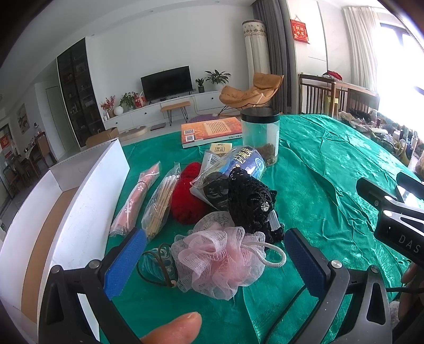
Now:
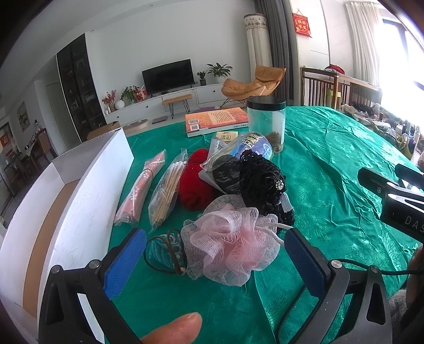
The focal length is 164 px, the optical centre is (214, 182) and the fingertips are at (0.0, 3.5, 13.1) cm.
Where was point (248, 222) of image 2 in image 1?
[234, 241]
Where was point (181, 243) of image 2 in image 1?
[172, 258]
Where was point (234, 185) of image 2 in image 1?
[224, 201]
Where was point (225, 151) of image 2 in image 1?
[215, 167]
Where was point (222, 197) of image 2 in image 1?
[211, 214]
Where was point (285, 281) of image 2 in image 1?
[273, 296]
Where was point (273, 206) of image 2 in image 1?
[261, 224]
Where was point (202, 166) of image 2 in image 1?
[192, 183]
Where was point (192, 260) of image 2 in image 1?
[182, 273]
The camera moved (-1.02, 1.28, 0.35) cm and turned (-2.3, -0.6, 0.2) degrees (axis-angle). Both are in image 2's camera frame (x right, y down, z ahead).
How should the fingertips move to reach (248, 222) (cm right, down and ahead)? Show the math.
Match in image 1: (234, 241)
Lens distortion: small
With the camera's turn undone = (234, 241) rotated by (2.3, 0.6, -0.2) degrees = (236, 234)
Shift in x = 236 − 248 = -12 px
Pixels from centre = 236 − 214 = 22 px
Depth = (focal length × move right − pixels from centre × move ahead) / shift = (164 × (-1.02) − 22 × 0.35) / (-12) = (-167.28 − 7.7) / (-12) = -174.98 / (-12) = 14.6 cm
Right of the camera ≈ 3.1 cm
Down from the camera ≈ 3.8 cm
Offset = (right, down, depth) − fingertips = (3.1, 3.8, 14.6) − (0.0, 3.5, 13.1) = (3.1, 0.3, 1.5) cm
Would closing now pinch that exact spot? maybe
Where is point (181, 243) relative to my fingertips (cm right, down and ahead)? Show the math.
Match in image 1: (172, 258)
Lens distortion: too large to triangulate
Depth by eye ≈ 17.8 cm
Right of the camera ≈ -3.8 cm
Down from the camera ≈ 7.2 cm
Offset = (right, down, depth) − fingertips = (-3.8, 7.2, 17.8) − (0.0, 3.5, 13.1) = (-3.8, 3.7, 4.7) cm
Would closing now pinch that exact spot? no
